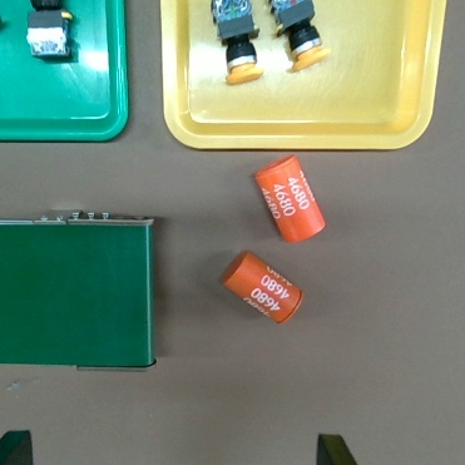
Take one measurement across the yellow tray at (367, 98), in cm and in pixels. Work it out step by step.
True size ≈ 26.5 cm
Opposite edges: (163, 58), (438, 58)
Size in the image = 438 - 163 = 275 px
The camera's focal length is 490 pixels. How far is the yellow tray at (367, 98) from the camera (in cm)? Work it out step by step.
Depth = focal length * true size / size in the image = 490 * 26.5 / 275 = 47.2 cm
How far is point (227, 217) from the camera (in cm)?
53.4
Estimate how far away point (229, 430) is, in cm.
61.2
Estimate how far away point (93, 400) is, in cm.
60.0
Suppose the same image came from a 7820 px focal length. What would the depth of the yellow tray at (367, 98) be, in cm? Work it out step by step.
Depth = focal length * true size / size in the image = 7820 * 26.5 / 275 = 753.6 cm
